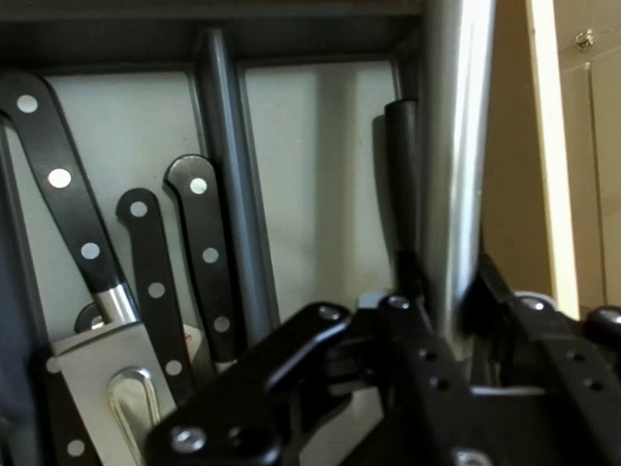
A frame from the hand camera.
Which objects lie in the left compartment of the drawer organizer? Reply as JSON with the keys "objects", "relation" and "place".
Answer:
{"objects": "knives with black riveted handles", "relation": "in", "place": "left compartment of the drawer organizer"}
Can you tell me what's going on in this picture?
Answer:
A black robotic gripper is positioned over a drawer organizer that holds several utensils with black riveted handles, with a shiny metal cylinder near the gripper.
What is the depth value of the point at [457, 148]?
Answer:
14.1 centimeters
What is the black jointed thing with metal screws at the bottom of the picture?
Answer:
A robotic gripper
